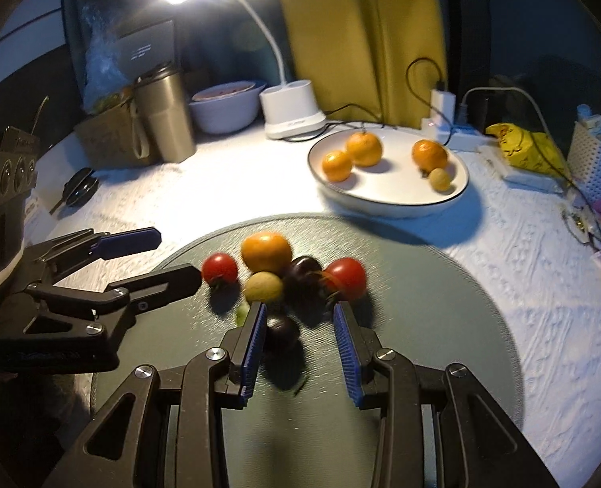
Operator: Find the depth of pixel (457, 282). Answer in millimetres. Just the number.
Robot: 154
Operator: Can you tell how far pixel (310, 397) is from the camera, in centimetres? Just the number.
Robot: 11.7
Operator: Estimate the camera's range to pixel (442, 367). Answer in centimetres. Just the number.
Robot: 11.5
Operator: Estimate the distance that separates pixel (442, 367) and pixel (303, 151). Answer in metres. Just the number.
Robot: 0.303
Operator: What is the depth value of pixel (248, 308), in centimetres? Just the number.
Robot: 15.6
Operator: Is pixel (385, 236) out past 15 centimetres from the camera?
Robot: Yes
